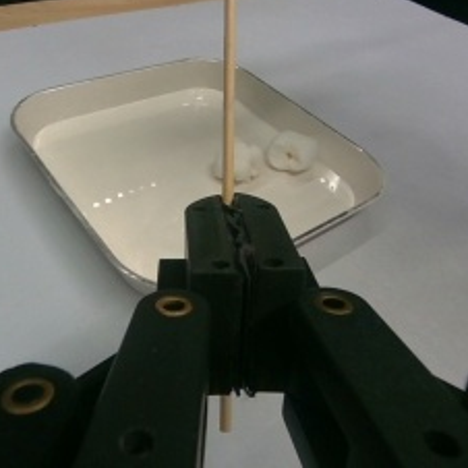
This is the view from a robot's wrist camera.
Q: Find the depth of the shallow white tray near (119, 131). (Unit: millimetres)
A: The shallow white tray near (119, 131) sits about 254 mm away.
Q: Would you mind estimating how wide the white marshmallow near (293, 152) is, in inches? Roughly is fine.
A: Best guess: 1 in.
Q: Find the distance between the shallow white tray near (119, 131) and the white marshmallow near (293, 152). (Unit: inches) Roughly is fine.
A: It's about 4 in.
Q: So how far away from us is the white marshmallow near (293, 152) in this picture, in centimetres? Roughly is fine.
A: Roughly 24 cm from the viewpoint.
